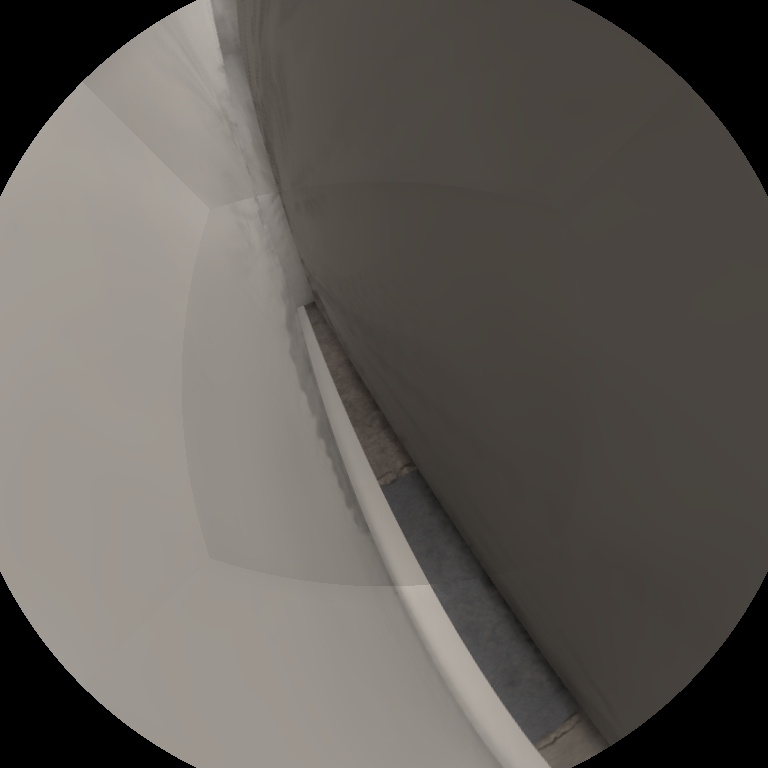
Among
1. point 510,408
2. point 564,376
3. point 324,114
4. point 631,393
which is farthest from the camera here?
point 324,114

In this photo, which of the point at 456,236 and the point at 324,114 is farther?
the point at 324,114

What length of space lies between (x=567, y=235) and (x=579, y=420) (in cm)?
8.2

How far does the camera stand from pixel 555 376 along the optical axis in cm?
10.5

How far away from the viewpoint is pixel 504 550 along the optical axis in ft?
0.795

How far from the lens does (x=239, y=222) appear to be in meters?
0.371

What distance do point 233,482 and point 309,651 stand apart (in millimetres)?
89

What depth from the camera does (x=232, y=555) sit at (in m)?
0.071

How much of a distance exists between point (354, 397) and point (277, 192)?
1.741m

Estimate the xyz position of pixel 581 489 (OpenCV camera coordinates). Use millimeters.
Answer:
(110, 59, 105)

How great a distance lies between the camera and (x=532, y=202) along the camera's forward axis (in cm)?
7.2

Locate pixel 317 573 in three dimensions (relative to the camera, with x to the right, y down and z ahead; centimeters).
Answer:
(-4.4, 12.4, 13.3)

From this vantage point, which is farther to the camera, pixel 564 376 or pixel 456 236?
pixel 456 236

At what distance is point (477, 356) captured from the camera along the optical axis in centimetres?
16.8

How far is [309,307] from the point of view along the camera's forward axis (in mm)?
1892

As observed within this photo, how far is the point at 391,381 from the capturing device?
0.468 metres

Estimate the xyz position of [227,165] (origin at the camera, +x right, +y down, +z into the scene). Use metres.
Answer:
(-0.353, -0.493, 0.354)

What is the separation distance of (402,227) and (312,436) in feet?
1.017

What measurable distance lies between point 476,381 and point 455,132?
0.535 feet

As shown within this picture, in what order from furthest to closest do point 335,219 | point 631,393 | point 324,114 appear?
point 335,219 > point 324,114 > point 631,393

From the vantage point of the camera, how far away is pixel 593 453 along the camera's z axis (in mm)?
92

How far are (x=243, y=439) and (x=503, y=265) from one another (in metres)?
0.171
